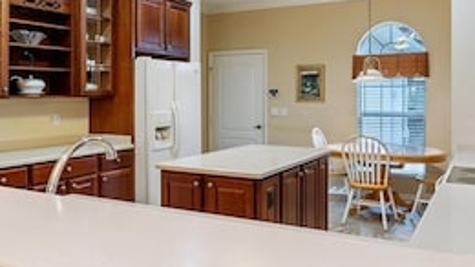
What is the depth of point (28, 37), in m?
4.07
